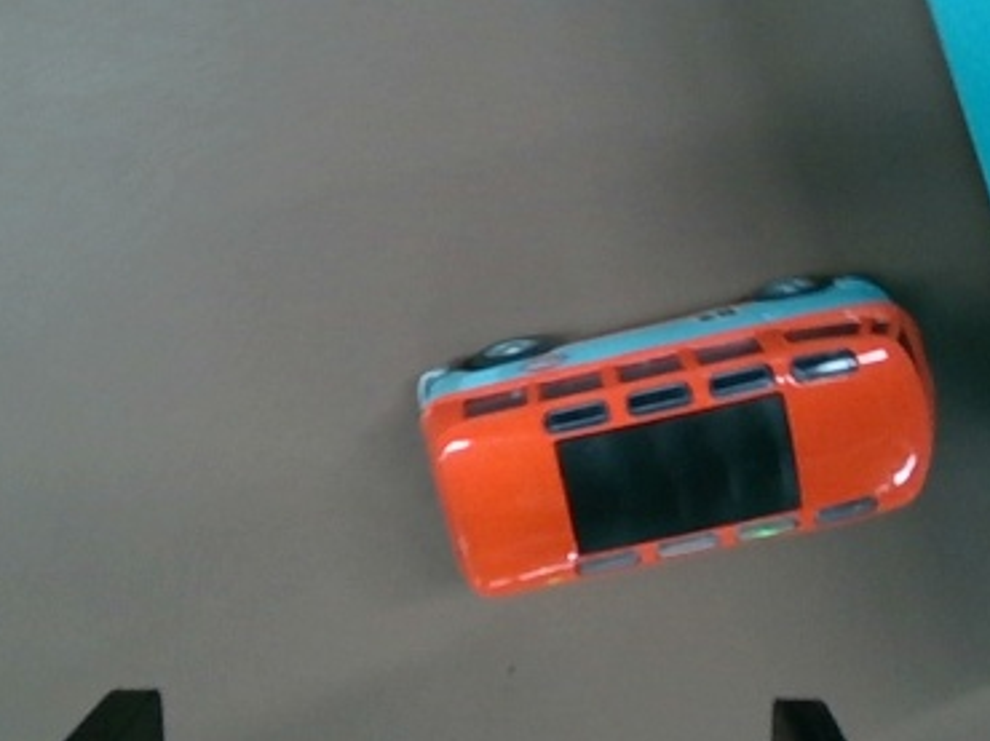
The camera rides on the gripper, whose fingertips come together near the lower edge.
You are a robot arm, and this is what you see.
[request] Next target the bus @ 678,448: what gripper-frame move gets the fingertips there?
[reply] 4.0 centimetres to the right, 3.0 centimetres up and 6.5 centimetres forward to get there.
